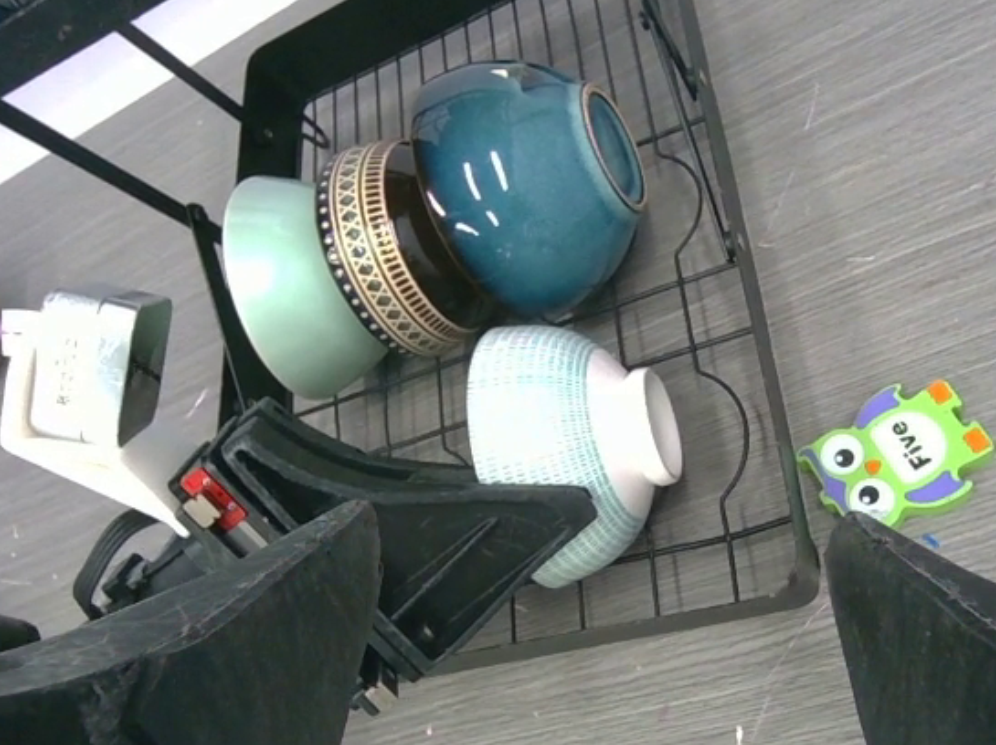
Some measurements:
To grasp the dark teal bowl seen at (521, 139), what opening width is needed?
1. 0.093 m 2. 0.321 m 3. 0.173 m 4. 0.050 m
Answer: 1
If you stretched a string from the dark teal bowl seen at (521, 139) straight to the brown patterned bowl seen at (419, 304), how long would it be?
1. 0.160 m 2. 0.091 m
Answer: 2
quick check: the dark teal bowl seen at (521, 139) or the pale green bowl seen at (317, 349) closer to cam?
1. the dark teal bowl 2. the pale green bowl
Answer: 1
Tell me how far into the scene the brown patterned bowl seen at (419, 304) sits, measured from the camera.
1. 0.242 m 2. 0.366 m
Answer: 2
